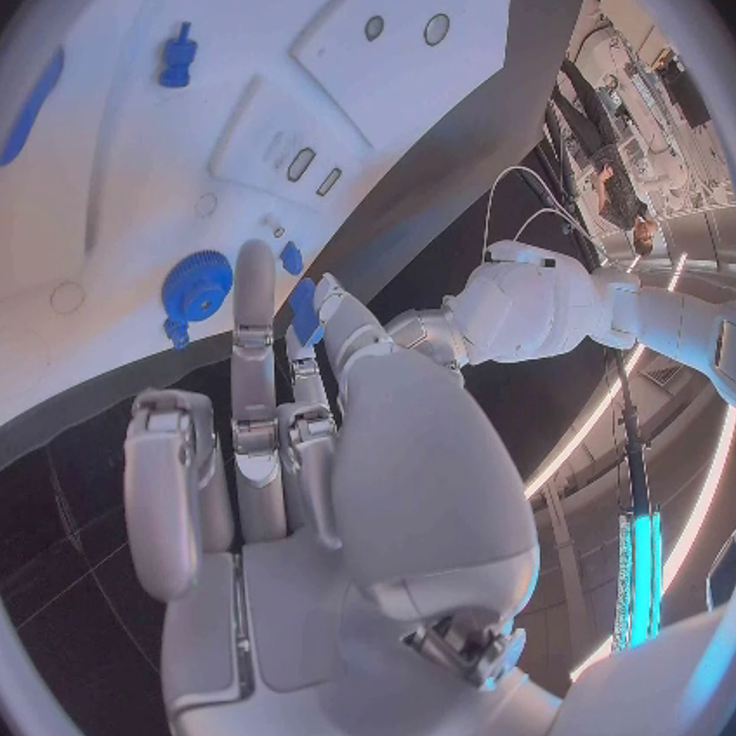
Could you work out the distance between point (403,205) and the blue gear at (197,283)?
0.286 m

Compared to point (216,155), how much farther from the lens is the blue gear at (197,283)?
0.051 m

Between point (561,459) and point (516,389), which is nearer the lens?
Point (516,389)

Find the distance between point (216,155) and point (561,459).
2.672 m

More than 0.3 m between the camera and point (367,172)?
Nope

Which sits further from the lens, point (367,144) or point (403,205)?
Point (403,205)

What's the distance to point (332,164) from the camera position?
0.159 m

